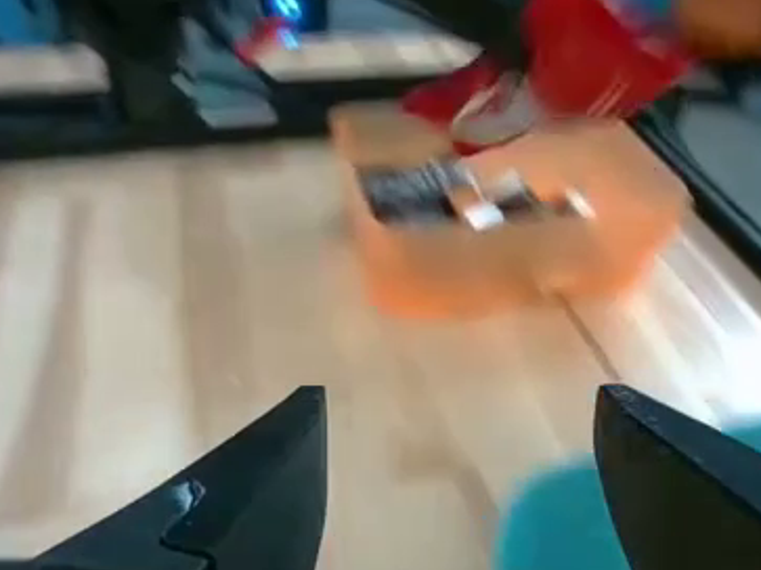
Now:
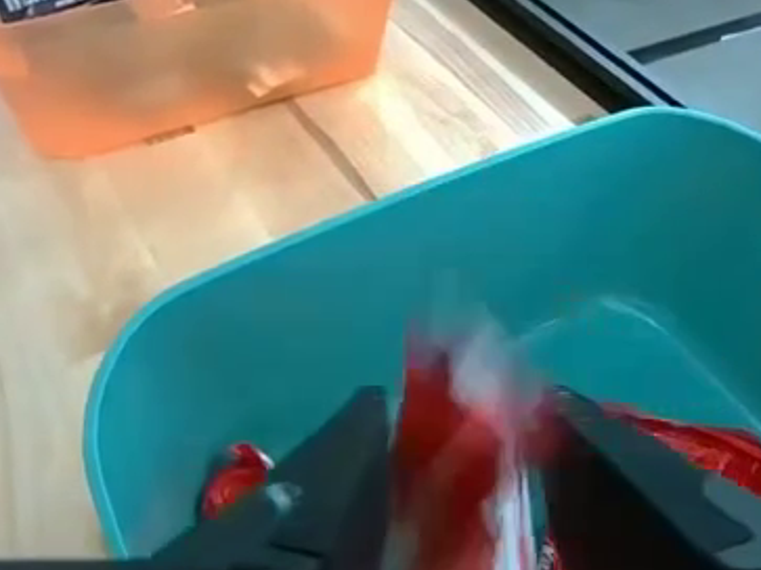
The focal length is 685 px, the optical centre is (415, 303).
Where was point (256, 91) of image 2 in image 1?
[543, 292]
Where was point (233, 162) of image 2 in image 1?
[518, 345]
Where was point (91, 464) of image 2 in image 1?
out of view
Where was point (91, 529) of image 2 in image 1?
out of view
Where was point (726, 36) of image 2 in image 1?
out of view
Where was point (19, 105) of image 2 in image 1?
[382, 278]
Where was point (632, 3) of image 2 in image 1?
out of view
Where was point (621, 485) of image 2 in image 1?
on the gripper
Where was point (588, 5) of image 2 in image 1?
out of view
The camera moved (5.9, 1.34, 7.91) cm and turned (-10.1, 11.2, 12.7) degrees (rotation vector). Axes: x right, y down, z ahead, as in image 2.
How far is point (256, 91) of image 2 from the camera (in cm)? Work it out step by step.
Same point in image 1: (543, 292)
Lens distortion: small
Corrected for the turn = (543, 292) rotated by (10.1, -11.2, -12.7) degrees = (391, 158)
Shift in x = 391 - 256 = 135 px
Pixels from centre = 391 - 415 = -24 px
Depth = (focal length · move right - pixels from centre · move ahead) / shift = (685 · 5.9 - (-24) · 7.91) / 135 = (4041.5 - (-189.84)) / 135 = 4231.34 / 135 = 31.3 cm
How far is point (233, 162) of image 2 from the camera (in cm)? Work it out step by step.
Same point in image 1: (518, 345)
Lens distortion: small
Corrected for the turn = (518, 345) rotated by (10.1, -11.2, -12.7) degrees = (378, 216)
Shift in x = 378 - 233 = 145 px
Pixels from centre = 378 - 415 = -37 px
Depth = (focal length · move right - pixels from centre · move ahead) / shift = (685 · 5.9 - (-37) · 7.91) / 145 = (4041.5 - (-292.67)) / 145 = 4334.17 / 145 = 29.9 cm
